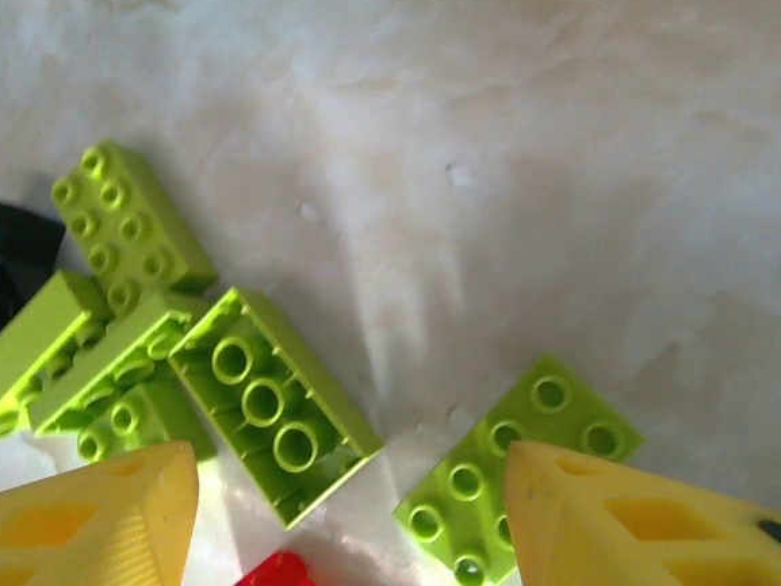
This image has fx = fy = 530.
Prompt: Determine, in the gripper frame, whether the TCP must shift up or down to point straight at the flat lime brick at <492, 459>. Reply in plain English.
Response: To aim directly at the flat lime brick at <492, 459>, the end effector must shift, in its own frame, down.

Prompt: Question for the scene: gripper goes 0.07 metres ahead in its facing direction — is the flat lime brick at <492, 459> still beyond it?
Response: no

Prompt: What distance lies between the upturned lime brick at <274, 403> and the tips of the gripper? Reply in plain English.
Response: 0.069 metres in a straight line.

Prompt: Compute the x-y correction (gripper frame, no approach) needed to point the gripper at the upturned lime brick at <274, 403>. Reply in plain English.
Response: It's 0.022 metres to the left and 0.033 metres down in the gripper's frame.

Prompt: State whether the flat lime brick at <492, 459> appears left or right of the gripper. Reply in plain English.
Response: Right!

